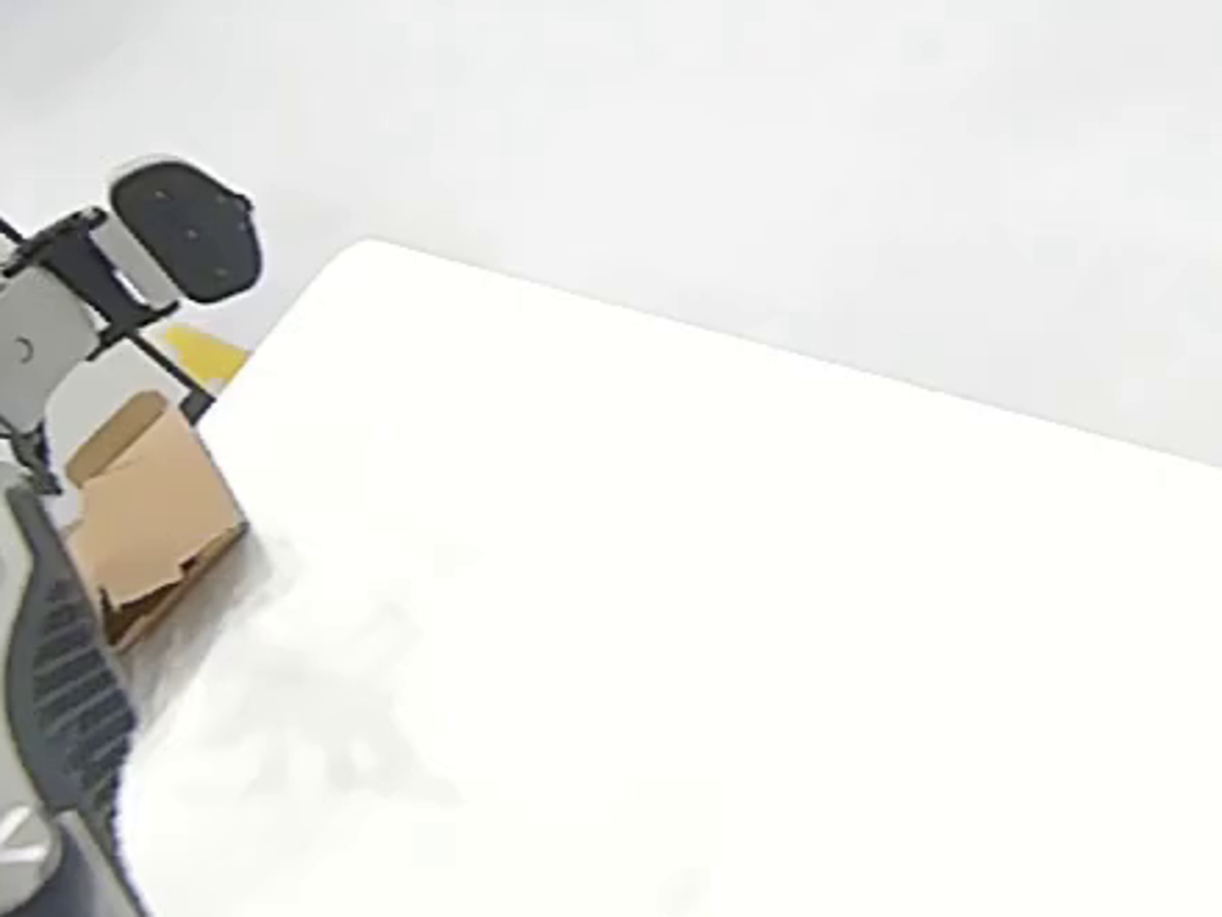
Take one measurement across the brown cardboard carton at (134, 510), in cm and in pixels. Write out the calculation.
Real span ≈ 8.6 cm
Edges: (82, 445), (191, 582)
Apparent span = √((191 − 82)² + (582 − 445)²) = 175 px
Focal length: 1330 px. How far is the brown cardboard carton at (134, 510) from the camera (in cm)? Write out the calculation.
Depth = focal length × real span / apparent span = 1330 × 8.6 / 175 = 65.4 cm
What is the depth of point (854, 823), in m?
0.418
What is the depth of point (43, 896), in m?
0.078
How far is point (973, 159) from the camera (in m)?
1.569
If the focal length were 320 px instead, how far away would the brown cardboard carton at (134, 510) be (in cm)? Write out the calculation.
Depth = focal length × real span / apparent span = 320 × 8.6 / 175 = 15.7 cm
